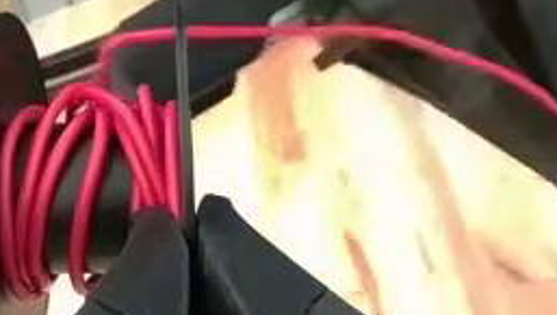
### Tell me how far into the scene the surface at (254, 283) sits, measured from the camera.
Roughly 7.9 cm

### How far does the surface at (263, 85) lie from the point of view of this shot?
Roughly 63.6 cm

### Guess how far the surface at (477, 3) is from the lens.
Roughly 20.4 cm

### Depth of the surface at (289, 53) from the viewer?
Roughly 65.2 cm

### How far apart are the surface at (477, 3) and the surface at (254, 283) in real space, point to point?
Roughly 14.8 cm

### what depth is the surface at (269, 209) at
Roughly 54.8 cm

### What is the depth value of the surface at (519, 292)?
Roughly 45.9 cm

